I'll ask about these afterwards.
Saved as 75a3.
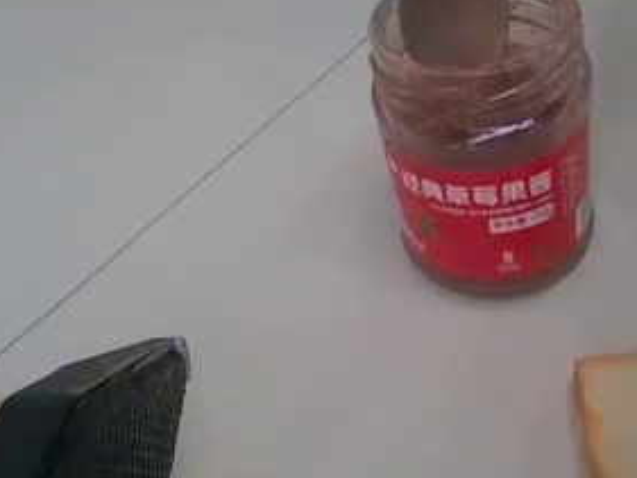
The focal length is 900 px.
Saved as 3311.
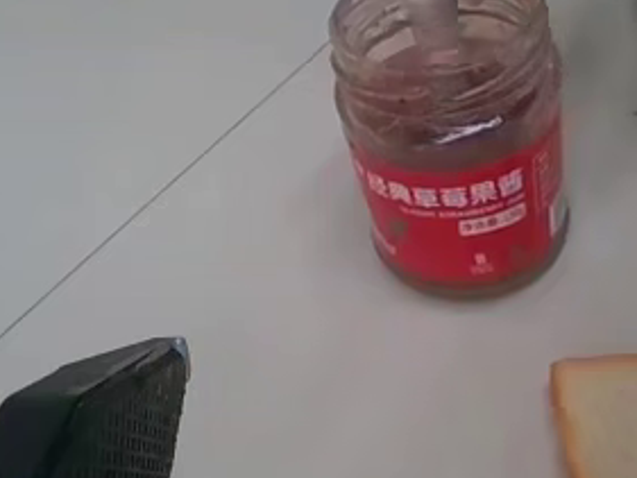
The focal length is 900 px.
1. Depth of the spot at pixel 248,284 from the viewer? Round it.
11 inches.
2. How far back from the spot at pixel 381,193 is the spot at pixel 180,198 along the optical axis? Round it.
3 inches.
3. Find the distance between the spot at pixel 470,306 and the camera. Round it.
10 inches.
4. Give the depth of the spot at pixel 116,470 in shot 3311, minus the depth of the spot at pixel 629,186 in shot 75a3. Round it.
-7 inches.
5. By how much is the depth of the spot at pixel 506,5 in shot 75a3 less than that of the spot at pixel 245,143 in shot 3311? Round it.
4 inches.
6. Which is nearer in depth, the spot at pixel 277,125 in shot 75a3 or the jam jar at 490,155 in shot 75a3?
The jam jar at 490,155 in shot 75a3.
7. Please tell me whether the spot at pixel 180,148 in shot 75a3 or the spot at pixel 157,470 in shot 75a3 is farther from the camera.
The spot at pixel 180,148 in shot 75a3.
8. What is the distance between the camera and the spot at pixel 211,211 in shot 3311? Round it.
12 inches.
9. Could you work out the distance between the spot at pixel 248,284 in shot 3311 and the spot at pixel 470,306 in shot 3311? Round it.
3 inches.
